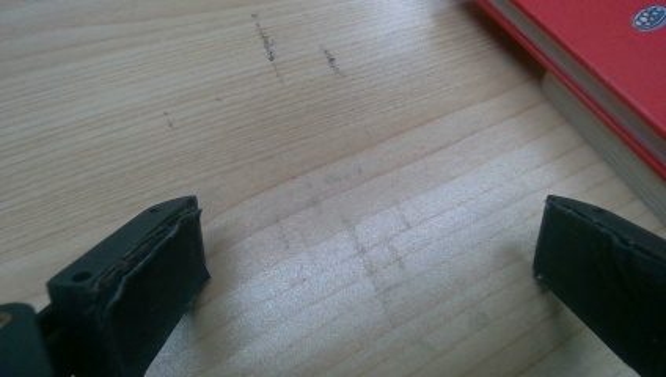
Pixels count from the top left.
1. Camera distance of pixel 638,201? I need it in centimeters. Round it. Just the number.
11
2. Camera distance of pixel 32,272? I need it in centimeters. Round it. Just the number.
10
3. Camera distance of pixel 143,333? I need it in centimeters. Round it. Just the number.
6
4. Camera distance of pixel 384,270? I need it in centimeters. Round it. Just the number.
10
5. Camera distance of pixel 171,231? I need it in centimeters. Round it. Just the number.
7
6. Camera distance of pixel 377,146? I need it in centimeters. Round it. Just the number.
12
